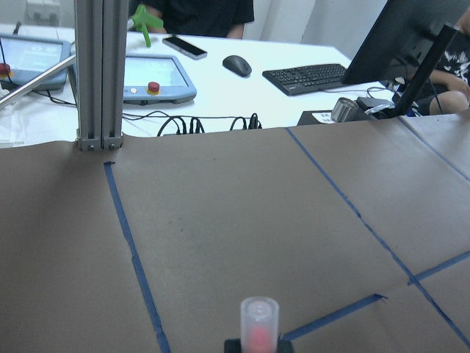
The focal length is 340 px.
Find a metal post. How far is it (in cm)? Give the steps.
Position in the image: (95, 73)
Opposite edges: (77, 75), (123, 75)
Size in the image = 123 − 77 = 46 px
Real size ≈ 6.1 cm
Distance from the camera = focal length × real size ÷ size in the image = 340 × 6.1 ÷ 46 = 45.1 cm
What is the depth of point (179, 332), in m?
0.40
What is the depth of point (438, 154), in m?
0.97
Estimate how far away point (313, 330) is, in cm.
44.4
